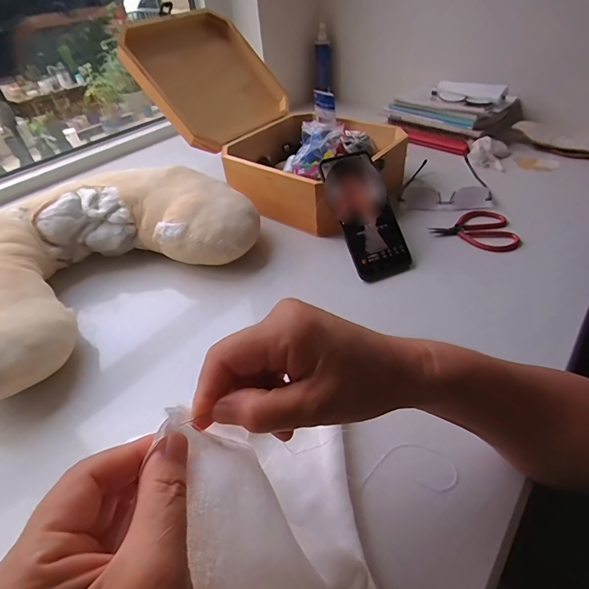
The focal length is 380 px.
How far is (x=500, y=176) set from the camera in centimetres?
71.7

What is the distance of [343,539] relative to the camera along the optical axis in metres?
0.267

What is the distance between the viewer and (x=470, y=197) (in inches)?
23.19

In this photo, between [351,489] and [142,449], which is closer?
[142,449]

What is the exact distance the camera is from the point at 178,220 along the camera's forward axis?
19.17 inches

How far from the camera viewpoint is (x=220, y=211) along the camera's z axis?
0.500 m

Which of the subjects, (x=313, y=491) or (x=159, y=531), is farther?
(x=313, y=491)

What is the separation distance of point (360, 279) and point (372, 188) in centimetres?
11.7

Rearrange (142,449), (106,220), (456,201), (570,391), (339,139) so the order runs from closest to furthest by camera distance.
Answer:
1. (142,449)
2. (570,391)
3. (106,220)
4. (456,201)
5. (339,139)

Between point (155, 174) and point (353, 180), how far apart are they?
28.4 centimetres

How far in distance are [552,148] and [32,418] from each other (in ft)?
3.125

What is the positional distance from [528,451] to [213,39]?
2.675 feet

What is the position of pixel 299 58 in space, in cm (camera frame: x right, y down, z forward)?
(1.4, -63.3, 101.2)

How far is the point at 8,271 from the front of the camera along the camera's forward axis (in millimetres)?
417

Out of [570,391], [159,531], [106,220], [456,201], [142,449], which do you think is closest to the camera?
[159,531]

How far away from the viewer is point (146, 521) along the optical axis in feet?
0.498

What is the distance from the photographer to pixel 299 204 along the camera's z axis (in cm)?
54.8

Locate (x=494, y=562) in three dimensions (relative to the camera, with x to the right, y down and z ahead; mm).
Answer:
(137, 183, 262)

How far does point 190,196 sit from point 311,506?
1.284 ft

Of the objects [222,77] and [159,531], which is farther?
[222,77]

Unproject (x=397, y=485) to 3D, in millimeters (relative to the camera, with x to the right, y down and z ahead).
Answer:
(81, 149, 301)

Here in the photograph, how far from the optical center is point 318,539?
27.4 centimetres

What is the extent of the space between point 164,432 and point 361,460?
188 mm
